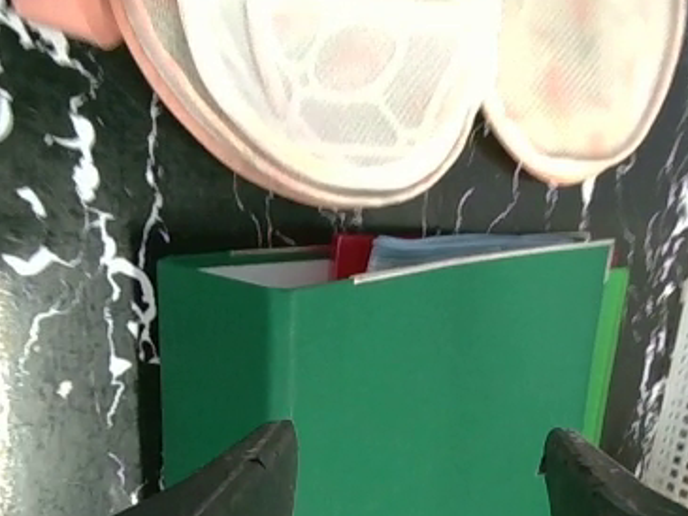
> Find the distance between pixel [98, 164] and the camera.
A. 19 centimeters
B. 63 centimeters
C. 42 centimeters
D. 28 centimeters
D
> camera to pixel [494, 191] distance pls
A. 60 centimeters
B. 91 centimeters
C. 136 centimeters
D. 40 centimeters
D
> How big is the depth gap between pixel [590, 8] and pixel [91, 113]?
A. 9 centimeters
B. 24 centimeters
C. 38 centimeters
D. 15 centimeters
D
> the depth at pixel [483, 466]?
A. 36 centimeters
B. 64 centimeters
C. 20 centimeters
A
